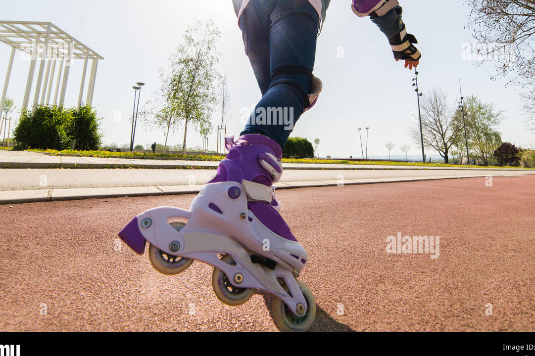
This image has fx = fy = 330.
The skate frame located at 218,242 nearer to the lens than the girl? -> yep
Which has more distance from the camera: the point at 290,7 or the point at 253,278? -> point at 290,7
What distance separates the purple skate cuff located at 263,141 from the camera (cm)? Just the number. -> 59.4
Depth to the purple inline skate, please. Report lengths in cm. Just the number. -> 51.8
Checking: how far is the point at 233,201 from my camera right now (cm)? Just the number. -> 53.0
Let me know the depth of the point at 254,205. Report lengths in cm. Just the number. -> 55.7
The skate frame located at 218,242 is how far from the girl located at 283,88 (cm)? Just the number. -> 30.9
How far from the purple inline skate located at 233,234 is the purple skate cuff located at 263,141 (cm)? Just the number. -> 17.2
